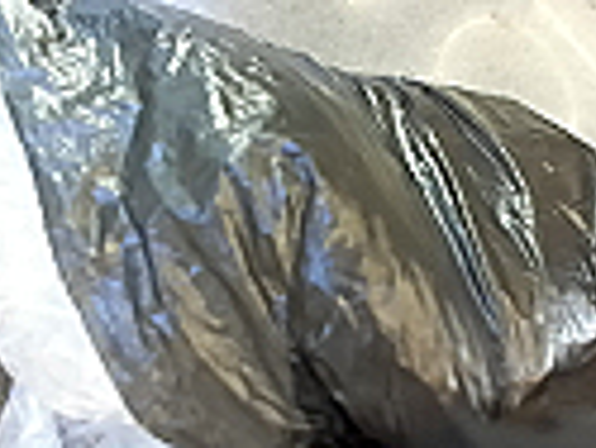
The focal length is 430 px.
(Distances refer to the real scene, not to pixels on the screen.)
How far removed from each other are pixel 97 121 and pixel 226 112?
42 millimetres

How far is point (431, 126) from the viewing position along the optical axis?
14.0cm

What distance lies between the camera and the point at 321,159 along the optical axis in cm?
12.7

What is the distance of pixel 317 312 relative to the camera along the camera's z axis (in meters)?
0.117

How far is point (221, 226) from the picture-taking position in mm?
121

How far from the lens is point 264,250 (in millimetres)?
120

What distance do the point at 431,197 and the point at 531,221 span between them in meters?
0.035

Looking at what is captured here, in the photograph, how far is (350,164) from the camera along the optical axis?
0.423ft

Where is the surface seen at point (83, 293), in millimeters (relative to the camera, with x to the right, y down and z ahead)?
(-60, 19, 123)

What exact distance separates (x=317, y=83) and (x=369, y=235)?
57 millimetres

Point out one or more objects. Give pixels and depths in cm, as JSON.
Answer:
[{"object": "trash bag", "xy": [317, 250], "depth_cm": 11.9}]

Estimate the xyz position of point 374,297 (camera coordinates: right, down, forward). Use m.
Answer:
(0.021, 0.020, 0.115)

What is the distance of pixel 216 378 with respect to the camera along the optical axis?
0.373ft

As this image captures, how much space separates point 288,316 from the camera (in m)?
0.118

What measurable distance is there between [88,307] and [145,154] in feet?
0.154
